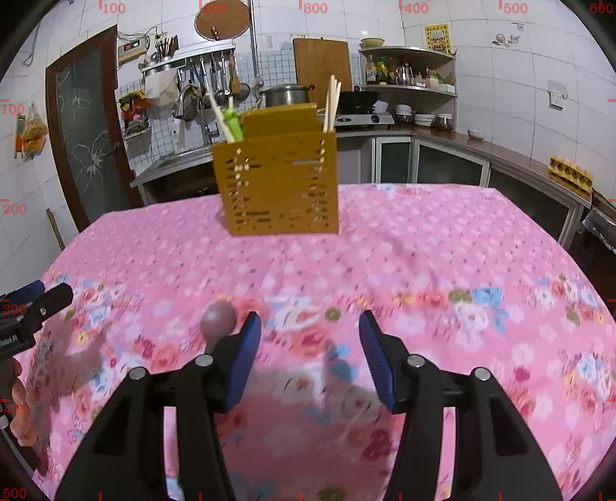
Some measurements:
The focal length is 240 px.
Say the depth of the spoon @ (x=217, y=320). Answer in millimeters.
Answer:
191
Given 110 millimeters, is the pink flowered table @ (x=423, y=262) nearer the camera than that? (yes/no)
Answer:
no
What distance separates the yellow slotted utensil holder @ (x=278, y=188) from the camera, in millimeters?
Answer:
280
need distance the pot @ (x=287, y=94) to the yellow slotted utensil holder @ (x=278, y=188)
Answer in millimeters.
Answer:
1079
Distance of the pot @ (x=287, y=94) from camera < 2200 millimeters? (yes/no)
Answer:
yes
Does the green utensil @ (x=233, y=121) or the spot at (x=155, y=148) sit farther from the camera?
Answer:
spot at (x=155, y=148)
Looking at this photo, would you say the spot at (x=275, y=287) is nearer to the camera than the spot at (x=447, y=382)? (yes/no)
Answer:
no
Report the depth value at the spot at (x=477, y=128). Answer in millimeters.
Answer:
1213
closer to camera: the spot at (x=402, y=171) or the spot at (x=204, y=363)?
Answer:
spot at (x=204, y=363)
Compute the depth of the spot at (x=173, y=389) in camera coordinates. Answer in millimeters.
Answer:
65
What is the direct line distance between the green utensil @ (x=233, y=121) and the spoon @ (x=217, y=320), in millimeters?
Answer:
265
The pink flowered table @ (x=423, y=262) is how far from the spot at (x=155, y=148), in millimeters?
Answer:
1623
